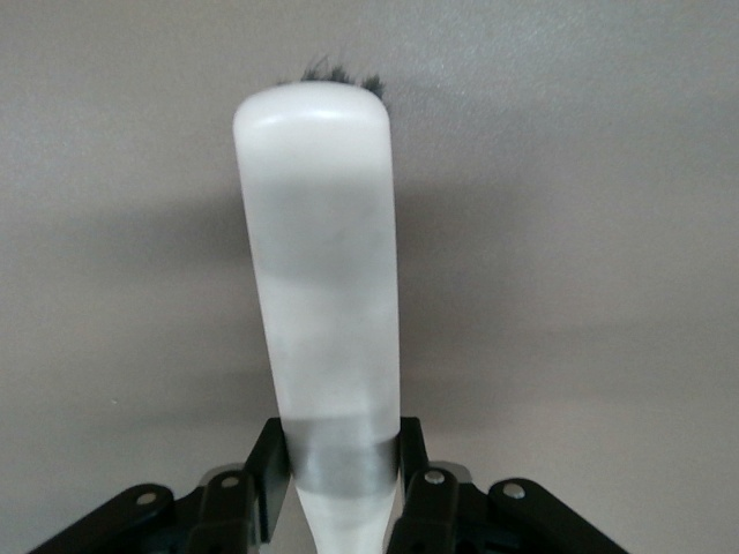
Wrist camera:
[request] how far is the brush near <325, 266> from pixel <722, 47> in real life
Report lengths in cm. Return JSON.
[reply] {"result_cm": 15.6}
[request] how far is pixel <295, 196> from pixel <398, 199> in real life
Report lengths in cm. Return JSON.
[reply] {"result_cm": 6.9}
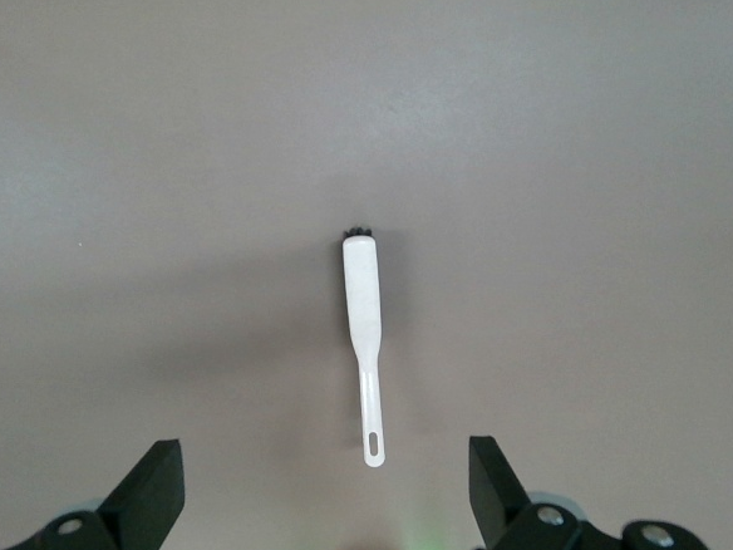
[request] how far is pixel <731, 495> from pixel <470, 52> in real life
Report lengths in cm. Return JSON.
[reply] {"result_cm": 71.7}
[request] how far is pixel <704, 212> from the table near <325, 482> in real life
Report lengths in cm. Return JSON.
[reply] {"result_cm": 61.3}
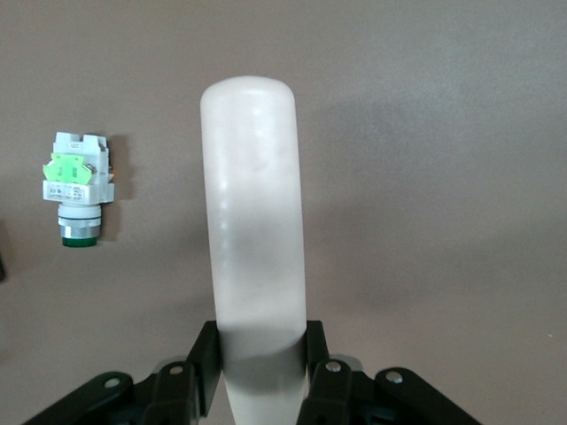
[request] how far is the beige hand brush near <255, 222> from pixel <393, 207> in real life
Report lengths in cm. Return JSON.
[reply] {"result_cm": 14.1}
[request] how far is pixel <290, 98> from pixel <202, 48> in real life
Report lengths in cm. Return JSON.
[reply] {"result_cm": 14.1}
